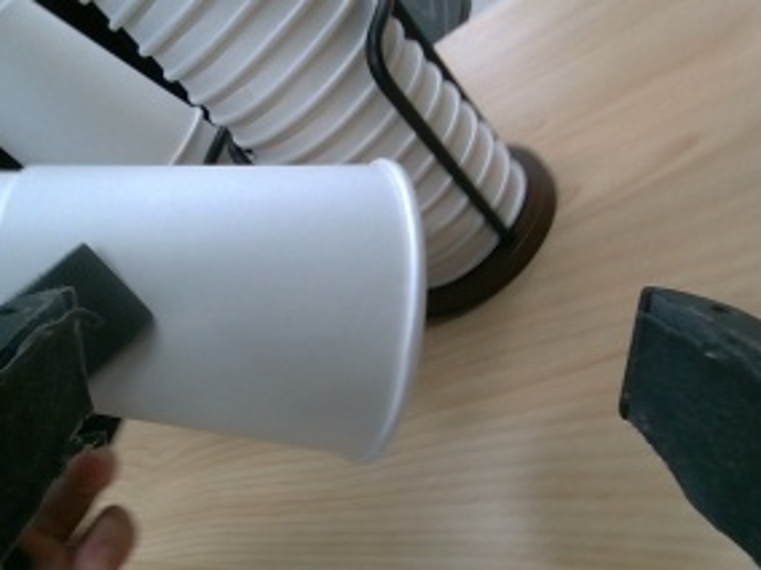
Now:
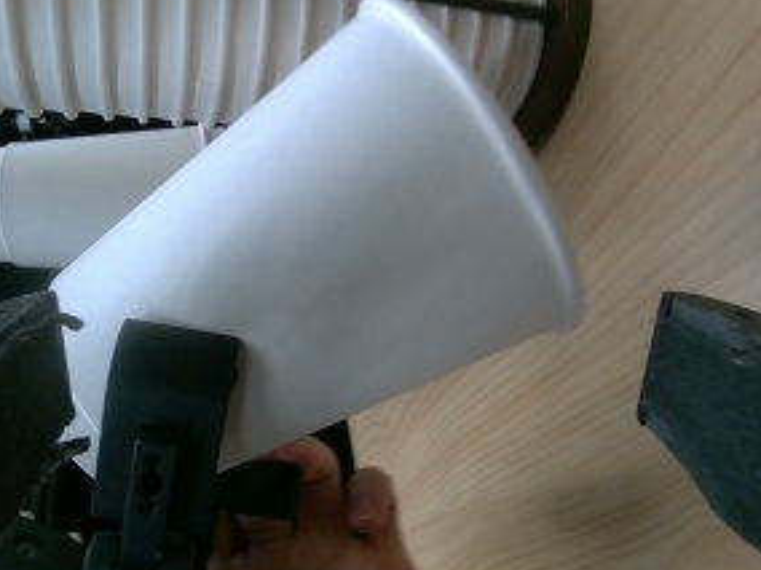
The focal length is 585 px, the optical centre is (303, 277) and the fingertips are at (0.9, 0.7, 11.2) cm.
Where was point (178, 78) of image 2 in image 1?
[229, 74]
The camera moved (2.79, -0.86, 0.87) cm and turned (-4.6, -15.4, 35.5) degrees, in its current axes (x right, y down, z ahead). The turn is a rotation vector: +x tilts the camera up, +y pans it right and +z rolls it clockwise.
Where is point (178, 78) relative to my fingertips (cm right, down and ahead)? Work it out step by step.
Same point in image 1: (229, 74)
Lens distortion: small
With the camera's turn undone = (229, 74) rotated by (4.6, 15.4, -35.5) degrees = (258, 63)
Shift in x = 258 - 178 = 80 px
Pixels from centre = 258 - 303 = -45 px
Depth = (focal length × move right - pixels from centre × move ahead) / shift = (585 × 2.79 - (-45) × 0.87) / 80 = (1632.15 - (-39.15)) / 80 = 1671.3 / 80 = 20.9 cm
Right of the camera = (x - centre x) × depth / focal length = (178 - 303) × 20.9 / 585 = -4.5 cm
Down from the camera = (y - centre y) × depth / focal length = (78 - 277) × 20.9 / 585 = -7.1 cm
From the fingertips = (right, down, depth) - fingertips = (-4.5, -7.1, 20.9) - (0.9, 0.7, 11.2) = (-5.4, -7.8, 9.7) cm
Between the fingers? no
